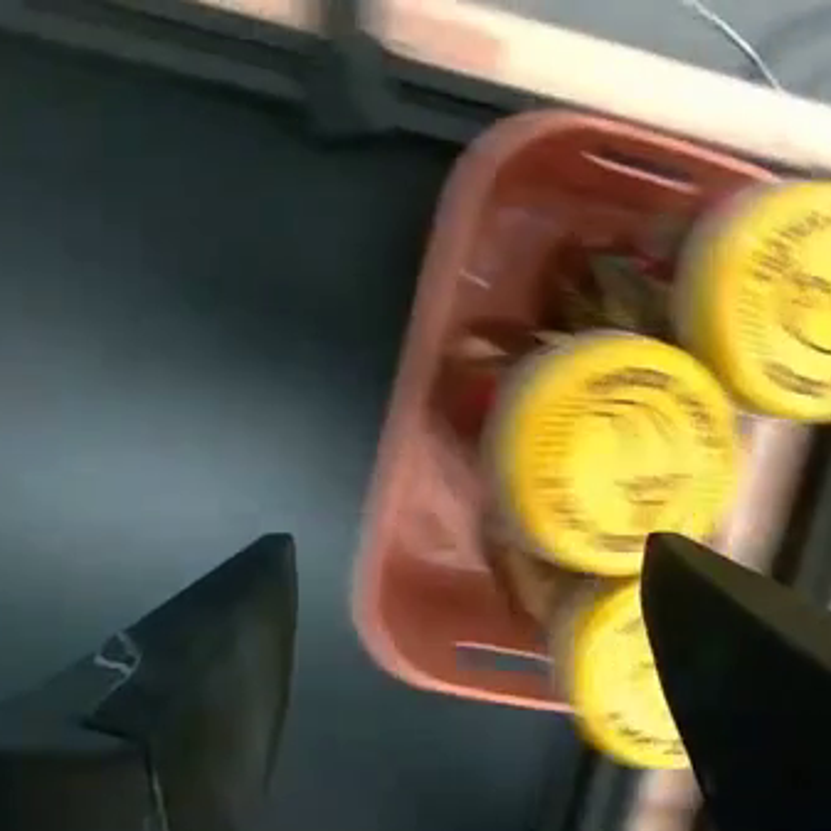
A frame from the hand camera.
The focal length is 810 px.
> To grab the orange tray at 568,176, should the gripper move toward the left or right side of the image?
right
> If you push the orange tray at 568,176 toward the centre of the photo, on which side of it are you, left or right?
right
